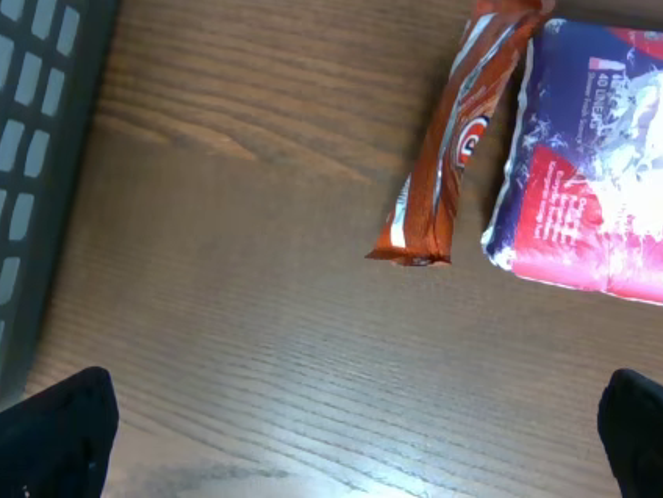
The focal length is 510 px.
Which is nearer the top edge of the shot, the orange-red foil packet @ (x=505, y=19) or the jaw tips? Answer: The orange-red foil packet @ (x=505, y=19).
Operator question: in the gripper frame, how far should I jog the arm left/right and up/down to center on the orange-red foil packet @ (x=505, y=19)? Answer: 8.4 cm to the right / 4.7 cm up.
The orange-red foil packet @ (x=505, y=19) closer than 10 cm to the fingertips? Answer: Nope.
